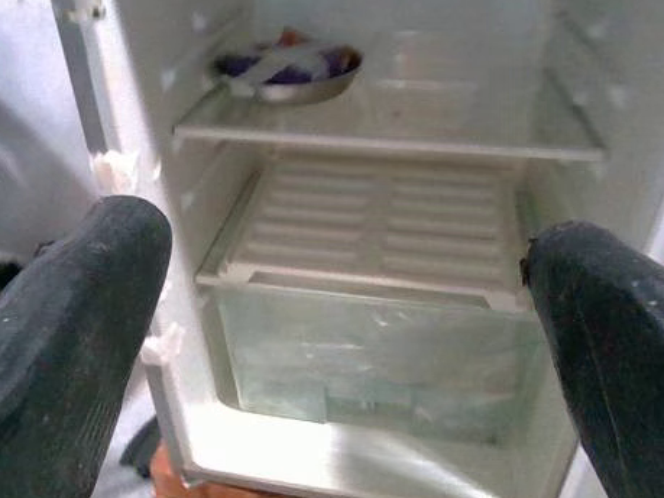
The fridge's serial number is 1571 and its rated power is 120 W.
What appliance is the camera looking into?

Fridge

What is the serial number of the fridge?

The fridge's serial number is 1571.

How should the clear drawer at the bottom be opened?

Grip its front edge near the middle and pull it gently straight out.

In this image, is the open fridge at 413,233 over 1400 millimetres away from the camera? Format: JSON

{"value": false}

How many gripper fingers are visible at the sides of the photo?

Two fingers

